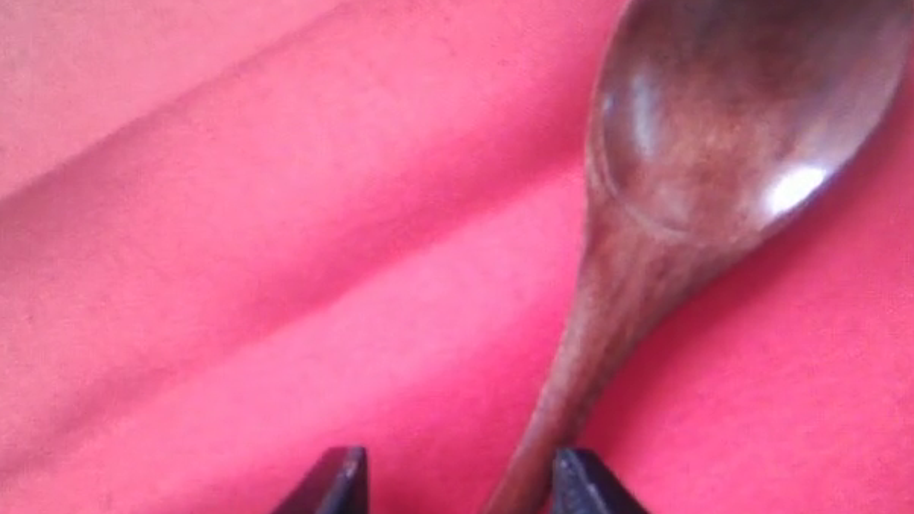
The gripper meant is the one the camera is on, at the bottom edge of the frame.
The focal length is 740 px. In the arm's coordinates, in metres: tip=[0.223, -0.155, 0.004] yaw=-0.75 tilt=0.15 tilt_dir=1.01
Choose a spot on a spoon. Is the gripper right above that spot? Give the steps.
Spoon: pixel (734, 97)
Going straight down, the gripper lands at: (470, 461)
Gap right in the image ≈ 0.040 m
Gap up in the image ≈ 0.063 m
Image right, in the arm's axes = (cos(yaw), sin(yaw)) = (cos(-0.75), sin(-0.75)) = (0.732, -0.682)
Image up, in the arm's axes = (-sin(yaw), cos(yaw)) = (0.682, 0.732)
Move = gap right × image right + gap up × image up = 0.040 × (0.732, -0.682) + 0.063 × (0.682, 0.732) = (0.072, 0.019) m
Target = tip + move = (0.223, -0.155) + (0.072, 0.019) = (0.295, -0.136) m
Distance to move = √(0.072² + 0.019²) = 0.074 m
Lined up (within 0.02 m)? 0.074 ≥ 0.02, so no
